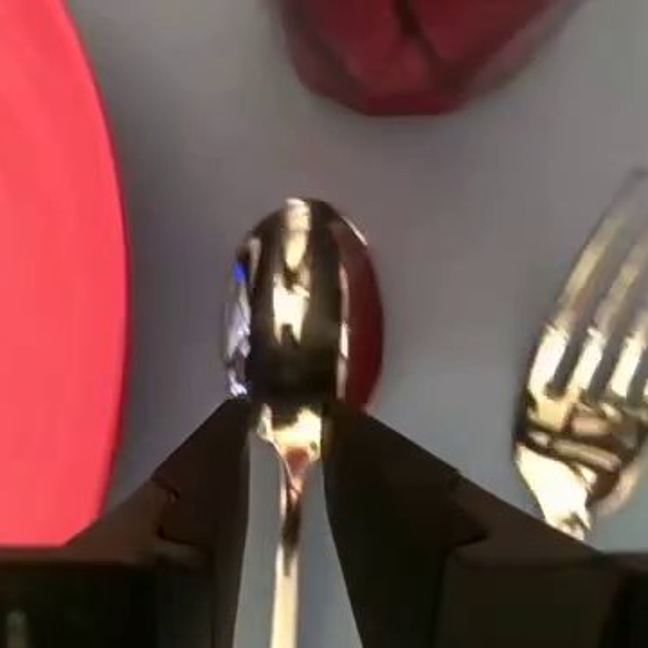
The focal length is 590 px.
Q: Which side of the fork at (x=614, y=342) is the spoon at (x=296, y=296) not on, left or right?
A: right
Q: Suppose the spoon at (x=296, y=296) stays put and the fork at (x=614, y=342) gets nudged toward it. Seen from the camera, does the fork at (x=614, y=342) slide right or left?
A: left
